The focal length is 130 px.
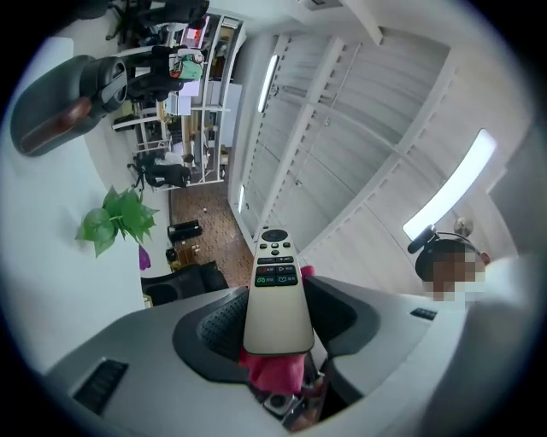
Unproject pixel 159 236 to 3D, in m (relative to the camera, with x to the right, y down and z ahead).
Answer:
(-2.875, 0.521, 2.541)

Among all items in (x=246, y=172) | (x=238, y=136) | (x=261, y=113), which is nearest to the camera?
(x=261, y=113)

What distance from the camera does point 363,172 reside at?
57.92 inches

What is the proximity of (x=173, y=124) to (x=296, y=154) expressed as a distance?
2.914 meters

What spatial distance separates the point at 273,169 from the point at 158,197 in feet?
11.156

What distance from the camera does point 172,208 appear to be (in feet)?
13.558

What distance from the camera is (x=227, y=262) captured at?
154.41 inches

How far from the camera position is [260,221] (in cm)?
385.7

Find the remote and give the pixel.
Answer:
(275,295)

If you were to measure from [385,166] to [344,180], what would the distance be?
2.049ft

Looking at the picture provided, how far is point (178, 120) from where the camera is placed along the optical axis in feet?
7.031

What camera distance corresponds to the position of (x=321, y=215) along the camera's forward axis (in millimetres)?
2221

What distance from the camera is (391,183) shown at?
1.213 meters

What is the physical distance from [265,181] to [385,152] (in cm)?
275.4

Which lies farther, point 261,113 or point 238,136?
point 238,136

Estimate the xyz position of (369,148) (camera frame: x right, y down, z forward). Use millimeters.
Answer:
(1192, -852, 1313)

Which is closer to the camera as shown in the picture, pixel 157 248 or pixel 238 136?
pixel 157 248

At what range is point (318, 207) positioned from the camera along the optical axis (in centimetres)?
224.3
